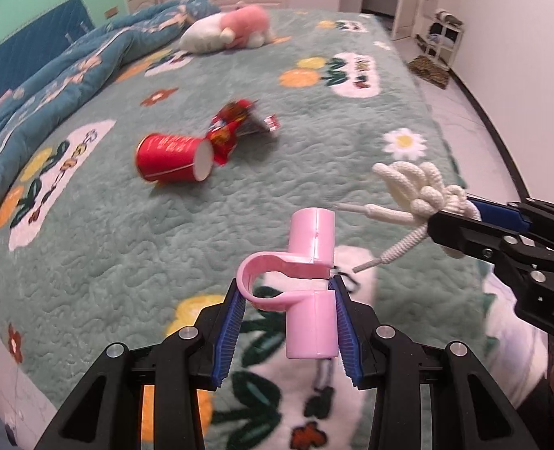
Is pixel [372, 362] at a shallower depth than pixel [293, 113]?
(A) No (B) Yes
B
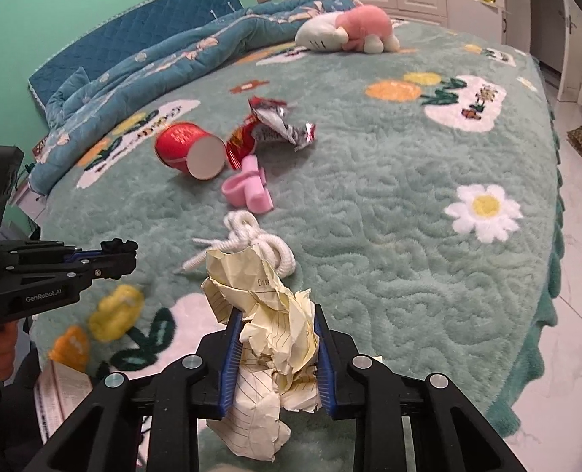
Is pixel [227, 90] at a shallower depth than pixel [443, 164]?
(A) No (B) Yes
A
